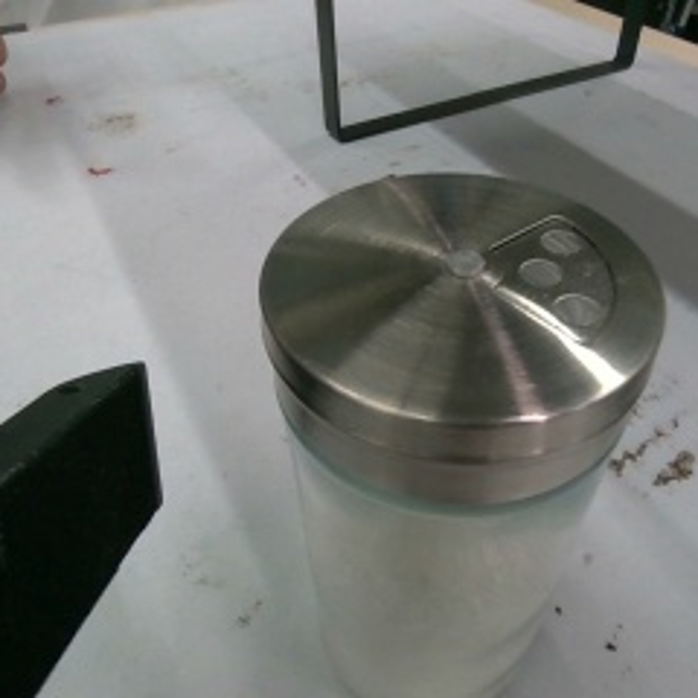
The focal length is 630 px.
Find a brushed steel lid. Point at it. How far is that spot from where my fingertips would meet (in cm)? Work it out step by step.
Where the fingertips would meet: at (450, 384), depth ≈ 11.2 cm
Brushed steel lid: at (463, 298), depth ≈ 7.3 cm
Ahead = object depth − fingertip depth = 7.3 − 11.2 = -3.9 cm
Right of the fingertips ≈ -0.2 cm
Down from the fingertips ≈ -1.2 cm
Distance = √(ahead² + right² + down²) = √((-3.9)² + (-0.2)² + (-1.2)²) = 4.1 cm
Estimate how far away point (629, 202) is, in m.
0.280
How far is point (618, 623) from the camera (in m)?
0.147
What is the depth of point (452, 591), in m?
0.085
